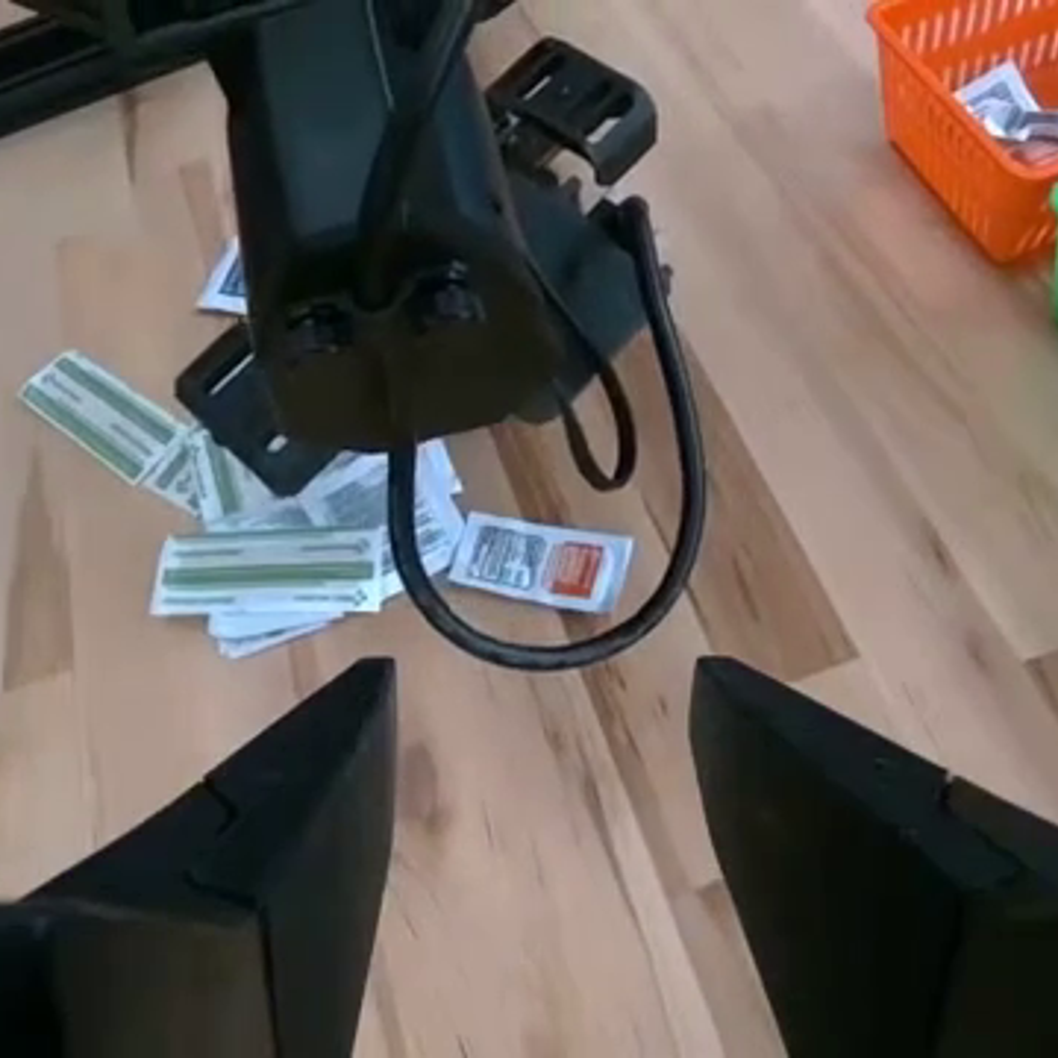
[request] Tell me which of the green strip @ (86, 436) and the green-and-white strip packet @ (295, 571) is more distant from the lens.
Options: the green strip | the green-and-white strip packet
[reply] the green strip
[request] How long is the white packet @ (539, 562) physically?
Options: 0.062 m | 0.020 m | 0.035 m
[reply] 0.062 m
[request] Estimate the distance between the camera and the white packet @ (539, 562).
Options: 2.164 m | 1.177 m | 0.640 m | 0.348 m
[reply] 0.348 m
